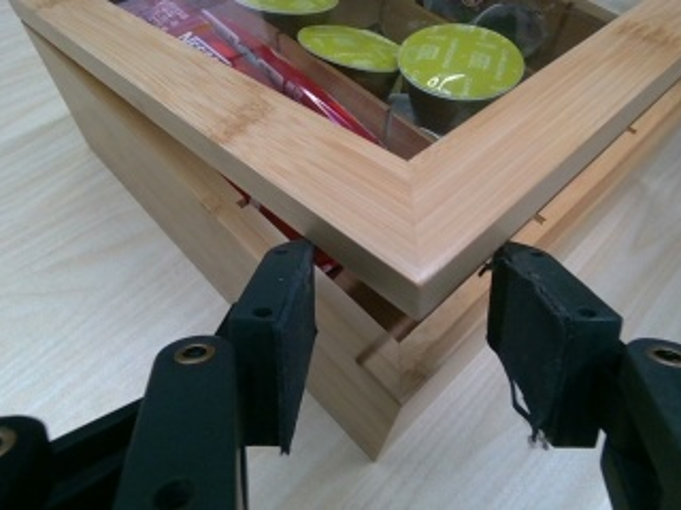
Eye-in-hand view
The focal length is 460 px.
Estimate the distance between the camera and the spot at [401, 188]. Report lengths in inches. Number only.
4
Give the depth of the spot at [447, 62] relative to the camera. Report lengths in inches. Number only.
7
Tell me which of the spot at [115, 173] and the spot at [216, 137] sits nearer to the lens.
spot at [216, 137]
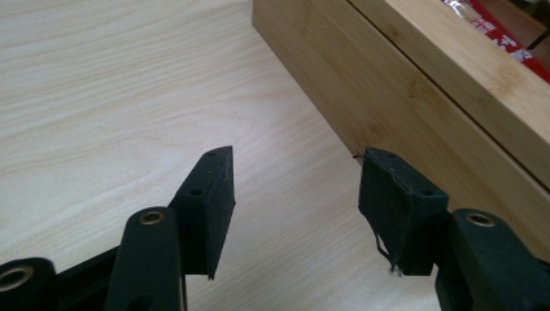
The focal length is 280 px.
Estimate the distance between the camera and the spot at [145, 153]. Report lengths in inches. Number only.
7
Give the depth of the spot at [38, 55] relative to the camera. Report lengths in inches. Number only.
8
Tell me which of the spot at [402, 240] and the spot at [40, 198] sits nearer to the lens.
spot at [402, 240]
